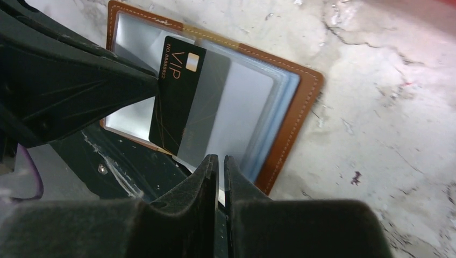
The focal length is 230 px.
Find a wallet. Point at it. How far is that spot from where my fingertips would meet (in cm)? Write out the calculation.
Where the fingertips would meet: pixel (221, 160), depth ≈ 14.9 cm
Wallet: pixel (233, 115), depth ≈ 15.6 cm
Ahead = object depth - fingertip depth = 15.6 - 14.9 = 0.7 cm
Right of the fingertips ≈ 0.8 cm
Down from the fingertips ≈ -2.9 cm
Distance = √(ahead² + right² + down²) = √(0.7² + 0.8² + (-2.9)²) = 3.1 cm
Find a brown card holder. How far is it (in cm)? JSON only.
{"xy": [311, 83], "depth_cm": 13.7}
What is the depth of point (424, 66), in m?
0.12
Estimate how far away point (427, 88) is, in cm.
11.8
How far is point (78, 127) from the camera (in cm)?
15.0
